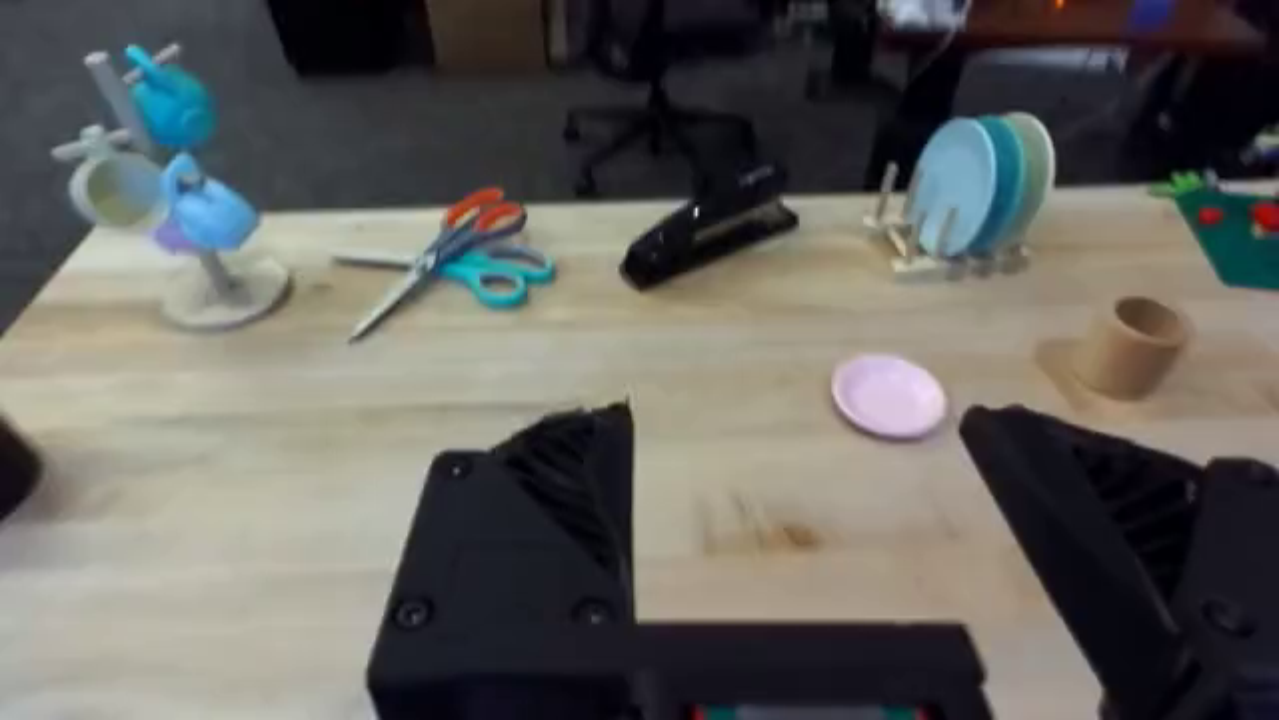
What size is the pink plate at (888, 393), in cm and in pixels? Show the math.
Physical span ~ 8.2 cm
Edge pixels: (832, 397), (946, 397)
Span in pixels = 946 - 832 = 114 px
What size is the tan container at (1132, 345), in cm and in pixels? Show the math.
Physical span ~ 7.7 cm
Edge pixels: (1098, 392), (1161, 302)
Span in pixels = sqrt((1161 - 1098)**2 + (392 - 302)**2) = 110 px
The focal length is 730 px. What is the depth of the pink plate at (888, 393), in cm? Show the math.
Distance = focal length * physical span / span in pixels = 730 * 8.2 / 114 = 52.5 cm
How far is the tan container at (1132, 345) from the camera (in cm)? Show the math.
Distance = focal length * physical span / span in pixels = 730 * 7.7 / 110 = 51.1 cm
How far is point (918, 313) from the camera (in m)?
0.608
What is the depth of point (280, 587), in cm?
43.6
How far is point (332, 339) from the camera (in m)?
0.591
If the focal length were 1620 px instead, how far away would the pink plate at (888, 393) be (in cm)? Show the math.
Distance = focal length * physical span / span in pixels = 1620 * 8.2 / 114 = 116.5 cm
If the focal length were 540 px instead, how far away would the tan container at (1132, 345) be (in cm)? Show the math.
Distance = focal length * physical span / span in pixels = 540 * 7.7 / 110 = 37.8 cm
